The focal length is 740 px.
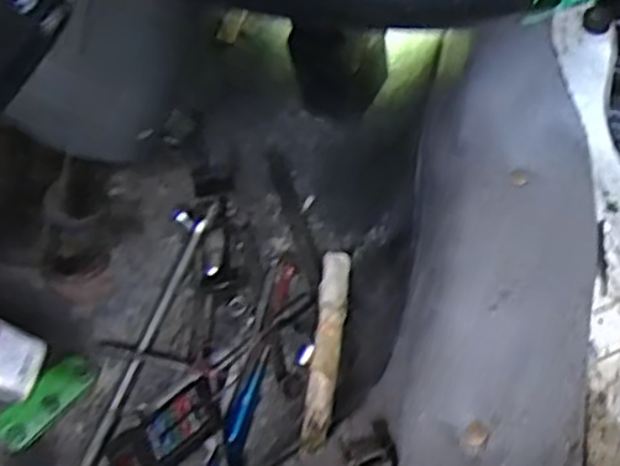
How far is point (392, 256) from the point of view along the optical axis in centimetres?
78.2

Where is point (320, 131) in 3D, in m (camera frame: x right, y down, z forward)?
(0.015, -0.127, 0.924)

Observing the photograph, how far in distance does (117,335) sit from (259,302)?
15.1 cm

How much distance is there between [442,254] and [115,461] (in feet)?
1.302

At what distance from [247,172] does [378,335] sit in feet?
0.980

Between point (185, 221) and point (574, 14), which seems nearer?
point (574, 14)

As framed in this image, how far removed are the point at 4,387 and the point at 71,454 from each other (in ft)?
0.406

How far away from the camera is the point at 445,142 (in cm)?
71.1

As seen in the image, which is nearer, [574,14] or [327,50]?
[574,14]

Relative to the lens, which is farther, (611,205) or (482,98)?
(482,98)

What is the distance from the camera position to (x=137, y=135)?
50.0 centimetres

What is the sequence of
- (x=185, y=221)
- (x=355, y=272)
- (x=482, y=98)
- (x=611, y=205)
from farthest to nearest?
(x=185, y=221)
(x=355, y=272)
(x=482, y=98)
(x=611, y=205)

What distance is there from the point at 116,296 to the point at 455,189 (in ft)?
1.317

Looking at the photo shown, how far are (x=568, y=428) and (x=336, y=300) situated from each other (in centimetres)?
29.9

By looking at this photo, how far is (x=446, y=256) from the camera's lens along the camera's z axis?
2.093 feet

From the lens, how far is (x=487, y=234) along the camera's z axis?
0.618m

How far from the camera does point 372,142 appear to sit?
2.906ft

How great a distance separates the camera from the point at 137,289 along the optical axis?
2.828ft

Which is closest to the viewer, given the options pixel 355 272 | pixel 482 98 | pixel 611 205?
pixel 611 205

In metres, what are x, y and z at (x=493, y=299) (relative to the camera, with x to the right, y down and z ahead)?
(0.147, 0.054, 0.583)

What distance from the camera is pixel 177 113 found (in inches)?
36.96

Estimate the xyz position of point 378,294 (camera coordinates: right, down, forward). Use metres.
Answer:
(0.073, 0.064, 0.777)

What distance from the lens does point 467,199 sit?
0.650 m
